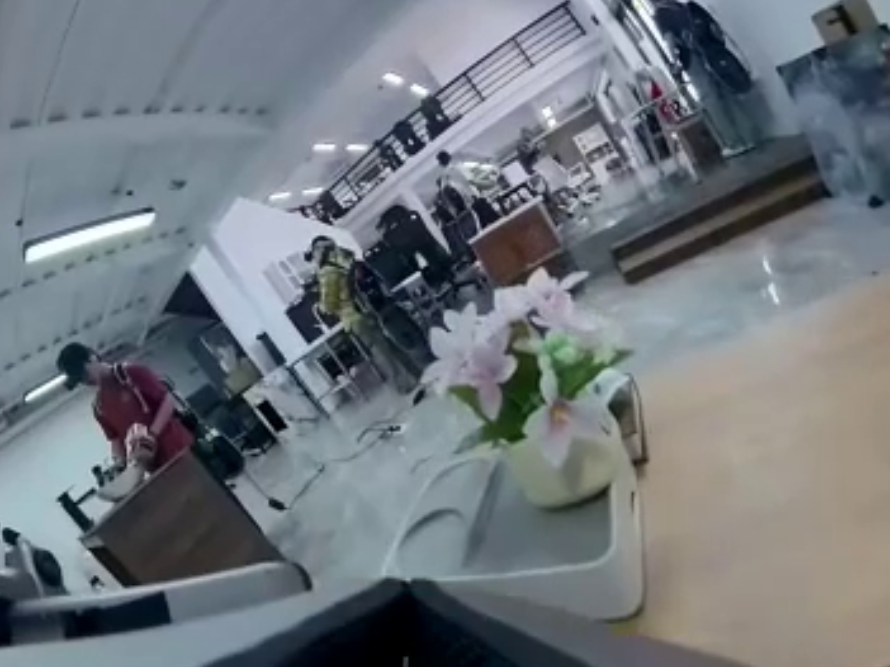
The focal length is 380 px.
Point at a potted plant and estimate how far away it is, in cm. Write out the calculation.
Position in the image: (533, 369)
Edges: (492, 310), (597, 492)
Apparent size = √((597 − 492)² + (492 − 310)²) = 210 px
True size ≈ 18.4 cm
Depth = focal length × true size ÷ apparent size = 380 × 18.4 ÷ 210 = 33.3 cm
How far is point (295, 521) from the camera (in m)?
2.207
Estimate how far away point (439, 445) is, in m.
1.981
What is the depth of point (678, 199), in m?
2.371
